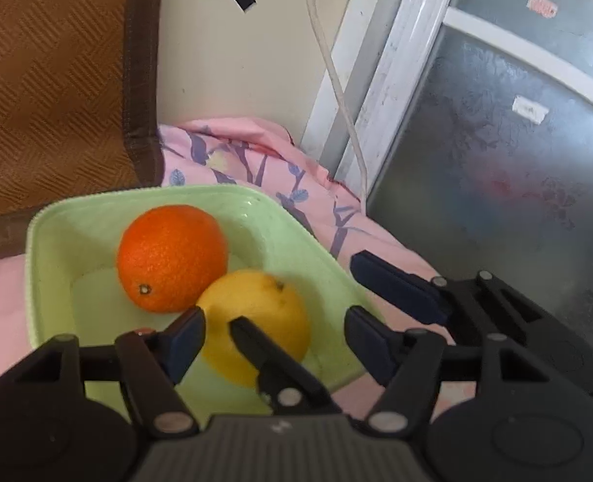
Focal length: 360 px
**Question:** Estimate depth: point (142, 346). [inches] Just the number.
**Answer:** 3.5

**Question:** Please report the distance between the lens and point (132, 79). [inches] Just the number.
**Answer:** 11.0

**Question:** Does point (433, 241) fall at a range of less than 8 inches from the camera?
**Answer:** no

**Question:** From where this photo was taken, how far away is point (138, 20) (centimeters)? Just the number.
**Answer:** 24.7

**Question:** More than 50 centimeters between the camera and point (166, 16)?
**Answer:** no

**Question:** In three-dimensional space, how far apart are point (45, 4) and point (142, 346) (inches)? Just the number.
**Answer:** 10.8

